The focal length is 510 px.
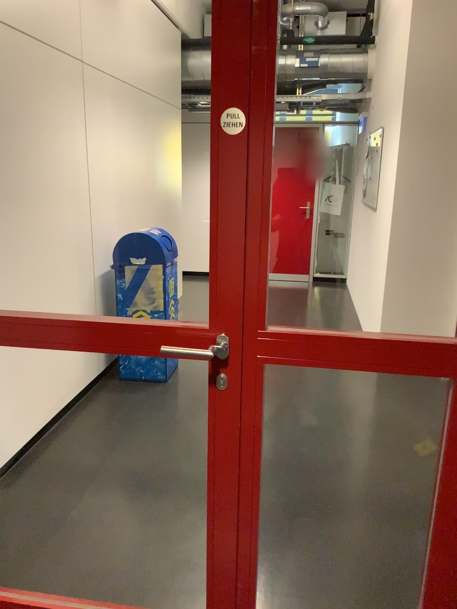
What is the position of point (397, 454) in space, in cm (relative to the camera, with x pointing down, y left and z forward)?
(84, -93, 280)

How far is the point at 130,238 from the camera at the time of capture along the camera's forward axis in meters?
3.55

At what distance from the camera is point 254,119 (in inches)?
46.9

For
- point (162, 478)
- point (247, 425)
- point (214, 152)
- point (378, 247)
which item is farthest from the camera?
point (378, 247)

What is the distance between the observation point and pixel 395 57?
12.5 feet

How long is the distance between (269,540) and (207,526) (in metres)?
0.74

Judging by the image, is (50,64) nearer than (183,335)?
No

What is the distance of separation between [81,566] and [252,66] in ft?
6.10

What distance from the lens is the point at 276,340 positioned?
134 cm

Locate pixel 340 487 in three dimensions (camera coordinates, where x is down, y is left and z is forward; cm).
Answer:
(92, -55, 252)

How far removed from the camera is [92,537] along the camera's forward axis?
6.97 ft

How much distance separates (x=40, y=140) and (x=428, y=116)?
8.48 ft

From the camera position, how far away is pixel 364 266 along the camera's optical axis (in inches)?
173

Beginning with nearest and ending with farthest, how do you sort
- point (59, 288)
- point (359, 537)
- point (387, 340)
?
point (387, 340) → point (359, 537) → point (59, 288)

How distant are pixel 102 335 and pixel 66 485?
4.61ft

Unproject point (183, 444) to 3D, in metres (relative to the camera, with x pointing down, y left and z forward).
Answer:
(0.81, 0.26, 2.88)

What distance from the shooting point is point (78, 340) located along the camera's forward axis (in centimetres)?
142

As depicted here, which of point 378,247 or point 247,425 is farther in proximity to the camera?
point 378,247

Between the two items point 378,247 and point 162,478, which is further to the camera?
point 378,247

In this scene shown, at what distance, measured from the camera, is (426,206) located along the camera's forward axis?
12.1 feet

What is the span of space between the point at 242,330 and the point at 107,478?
158cm

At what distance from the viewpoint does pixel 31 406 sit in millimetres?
2738

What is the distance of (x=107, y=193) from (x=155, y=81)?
175cm
